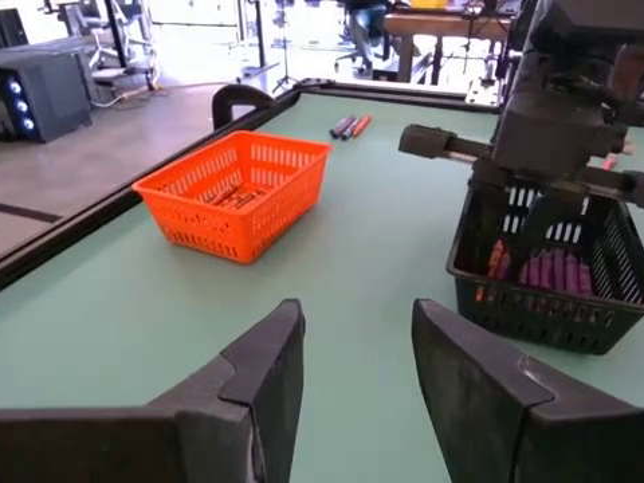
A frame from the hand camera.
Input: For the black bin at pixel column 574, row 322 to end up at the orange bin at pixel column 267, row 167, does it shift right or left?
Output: Left
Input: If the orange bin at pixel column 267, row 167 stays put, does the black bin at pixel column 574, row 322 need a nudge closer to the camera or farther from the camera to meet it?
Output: Farther
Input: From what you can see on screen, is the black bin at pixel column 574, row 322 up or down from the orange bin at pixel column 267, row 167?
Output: Down
